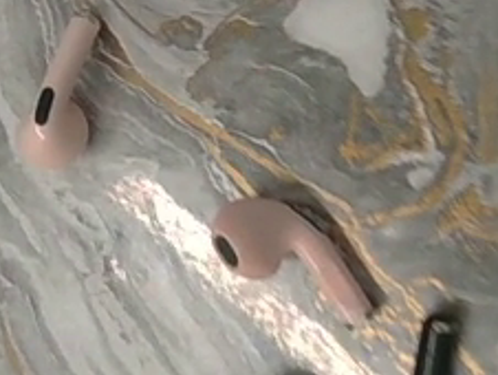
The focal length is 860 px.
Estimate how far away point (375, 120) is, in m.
0.15
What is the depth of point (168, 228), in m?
0.18
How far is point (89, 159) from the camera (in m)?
0.19
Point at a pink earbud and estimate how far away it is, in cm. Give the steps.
Position in the image: (254, 230)
Opposite edges: (213, 219), (355, 280)
Size in the image = sqrt((355 - 213)^2 + (280 - 219)^2) = 155 px
Actual size: about 2.8 cm
Distance from the camera = focal length * actual size / size in the image = 860 * 2.8 / 155 = 15.5 cm
